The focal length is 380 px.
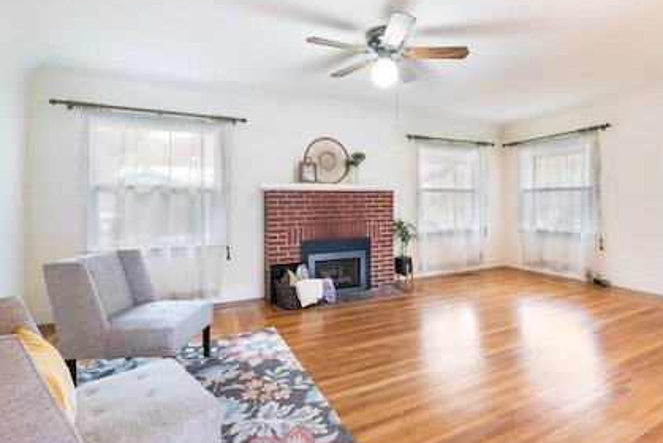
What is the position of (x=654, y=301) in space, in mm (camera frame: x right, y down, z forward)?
(3552, 873, 3819)

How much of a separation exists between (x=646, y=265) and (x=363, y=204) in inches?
138

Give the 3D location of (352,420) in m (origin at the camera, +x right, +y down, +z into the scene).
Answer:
(0.13, 1.04, 2.11)

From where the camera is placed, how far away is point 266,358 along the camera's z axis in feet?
9.81

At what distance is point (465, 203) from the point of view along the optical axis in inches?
227

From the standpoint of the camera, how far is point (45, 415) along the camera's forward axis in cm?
124

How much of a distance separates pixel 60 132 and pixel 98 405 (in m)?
3.38

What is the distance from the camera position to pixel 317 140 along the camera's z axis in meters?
4.89

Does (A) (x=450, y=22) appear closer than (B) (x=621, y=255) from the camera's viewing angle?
Yes

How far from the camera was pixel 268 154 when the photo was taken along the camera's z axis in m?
4.73

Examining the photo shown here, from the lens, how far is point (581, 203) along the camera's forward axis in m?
4.79

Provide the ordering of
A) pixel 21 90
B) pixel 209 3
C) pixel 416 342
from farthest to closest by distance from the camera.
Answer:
pixel 21 90 → pixel 416 342 → pixel 209 3

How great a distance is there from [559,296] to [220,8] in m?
4.44

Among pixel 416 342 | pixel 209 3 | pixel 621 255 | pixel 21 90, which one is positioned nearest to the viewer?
pixel 209 3

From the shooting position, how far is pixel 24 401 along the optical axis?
1.22m

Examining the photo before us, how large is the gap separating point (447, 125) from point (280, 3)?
3.87 meters

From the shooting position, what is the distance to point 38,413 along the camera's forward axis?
1.23 m

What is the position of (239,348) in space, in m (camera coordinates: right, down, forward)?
(-0.68, 0.98, 3.21)

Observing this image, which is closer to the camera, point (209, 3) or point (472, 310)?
point (209, 3)

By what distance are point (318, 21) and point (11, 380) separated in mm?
2471

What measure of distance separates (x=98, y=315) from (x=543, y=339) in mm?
3176

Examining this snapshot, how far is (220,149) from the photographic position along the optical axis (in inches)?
176

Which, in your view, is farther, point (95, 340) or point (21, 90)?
point (21, 90)
